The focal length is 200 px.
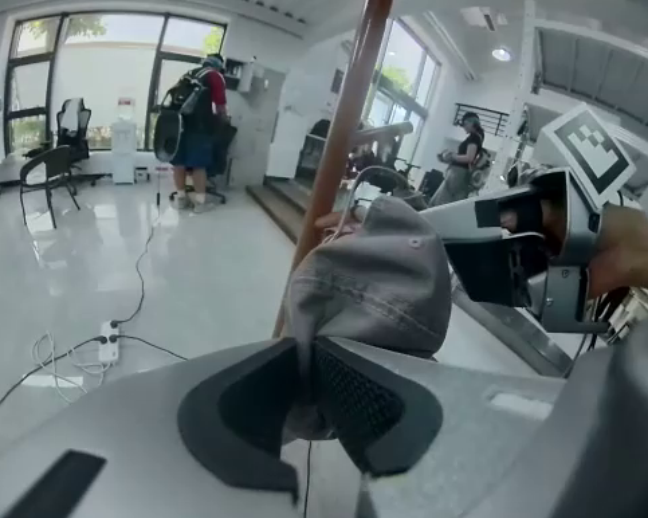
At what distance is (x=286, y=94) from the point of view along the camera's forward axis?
2291mm

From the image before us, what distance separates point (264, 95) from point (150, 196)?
76.36 inches

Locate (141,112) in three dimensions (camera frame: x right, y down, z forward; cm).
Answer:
(-245.1, -195.0, 166.5)

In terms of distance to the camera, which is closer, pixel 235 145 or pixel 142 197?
pixel 142 197

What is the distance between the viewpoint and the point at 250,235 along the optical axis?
171.2cm

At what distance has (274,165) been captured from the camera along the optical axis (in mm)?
2739

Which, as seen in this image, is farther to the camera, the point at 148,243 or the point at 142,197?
the point at 142,197

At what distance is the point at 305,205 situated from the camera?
2.263 m

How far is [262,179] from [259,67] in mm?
1564

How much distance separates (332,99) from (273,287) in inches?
129.87

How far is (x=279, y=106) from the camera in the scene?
2.293 meters

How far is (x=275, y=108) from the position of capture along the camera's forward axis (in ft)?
7.455

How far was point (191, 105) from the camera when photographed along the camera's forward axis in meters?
1.197

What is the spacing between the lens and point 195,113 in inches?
50.18

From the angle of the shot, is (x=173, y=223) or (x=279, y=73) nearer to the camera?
(x=173, y=223)

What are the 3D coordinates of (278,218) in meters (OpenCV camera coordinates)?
(-0.465, -0.416, 1.993)

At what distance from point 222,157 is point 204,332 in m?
1.946
